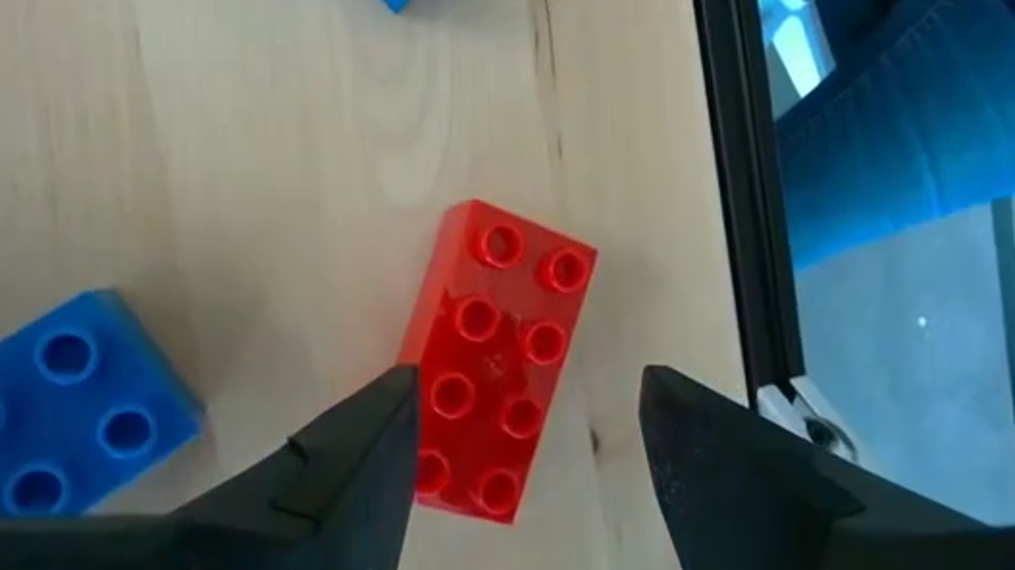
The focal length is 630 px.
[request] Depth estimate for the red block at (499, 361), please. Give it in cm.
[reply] 13.0 cm
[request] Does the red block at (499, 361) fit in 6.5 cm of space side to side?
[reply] yes
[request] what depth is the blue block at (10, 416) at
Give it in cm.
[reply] 10.0 cm
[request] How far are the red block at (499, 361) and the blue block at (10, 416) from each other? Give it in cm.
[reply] 8.6 cm
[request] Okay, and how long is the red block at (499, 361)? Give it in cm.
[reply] 6.3 cm
